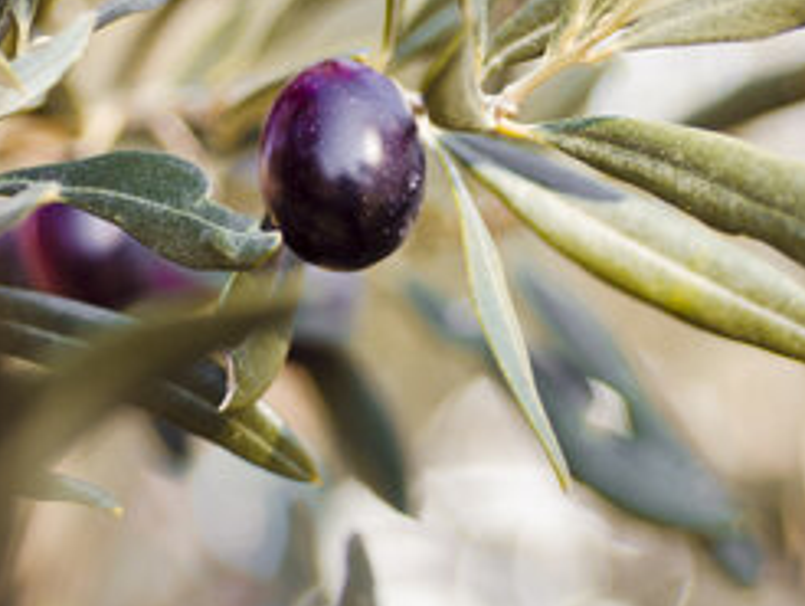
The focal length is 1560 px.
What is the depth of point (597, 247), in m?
0.149
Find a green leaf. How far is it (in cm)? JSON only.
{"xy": [665, 260], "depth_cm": 14.7}
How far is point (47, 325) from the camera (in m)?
0.156
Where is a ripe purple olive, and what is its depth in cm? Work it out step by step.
Location: (341, 165)
Endpoints: (335, 60), (348, 266)
Apparent size = √((348 - 335)² + (266 - 60)²) = 206 px
Physical size ≈ 2.0 cm
Distance = focal length · physical size / apparent size = 1560 · 2.0 / 206 = 15.1 cm
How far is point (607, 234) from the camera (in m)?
0.150
